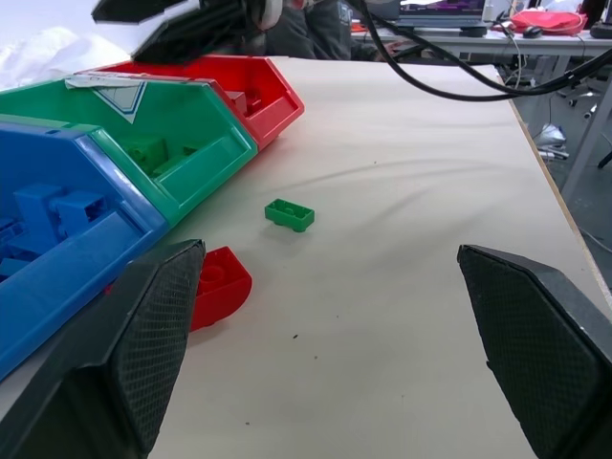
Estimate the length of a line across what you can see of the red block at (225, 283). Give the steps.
Physical size ~ 3.6 cm
Edge pixels: (218, 321), (232, 251)
Apparent size = sqrt((232 - 218)**2 + (321 - 251)**2) = 71 px
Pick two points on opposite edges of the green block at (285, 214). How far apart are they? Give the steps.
Physical size ~ 3.5 cm
Edge pixels: (265, 208), (312, 223)
Apparent size = sqrt((312 - 265)**2 + (223 - 208)**2) = 49 px
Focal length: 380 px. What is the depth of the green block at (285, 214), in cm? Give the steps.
Depth = focal length * physical size / apparent size = 380 * 3.5 / 49 = 27.1 cm
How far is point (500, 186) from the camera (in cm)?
30.3
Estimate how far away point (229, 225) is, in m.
0.27
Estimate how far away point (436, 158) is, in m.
0.35
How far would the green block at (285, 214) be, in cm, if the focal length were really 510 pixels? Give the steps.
Depth = focal length * physical size / apparent size = 510 * 3.5 / 49 = 36.4 cm
